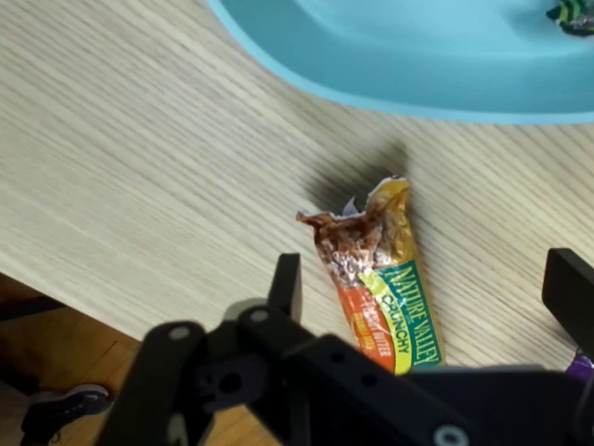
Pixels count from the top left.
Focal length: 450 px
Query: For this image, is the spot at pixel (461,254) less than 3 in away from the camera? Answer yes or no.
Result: no
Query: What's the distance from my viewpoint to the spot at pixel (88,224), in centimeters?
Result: It's roughly 22.6 cm from the lens.
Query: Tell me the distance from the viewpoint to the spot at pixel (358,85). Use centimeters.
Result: About 14.9 cm.
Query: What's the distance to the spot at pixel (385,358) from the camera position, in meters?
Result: I'd estimate 0.210 m.
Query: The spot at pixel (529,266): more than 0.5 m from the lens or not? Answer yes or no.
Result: no
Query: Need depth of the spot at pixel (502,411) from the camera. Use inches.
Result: Estimated at 3.1 in.
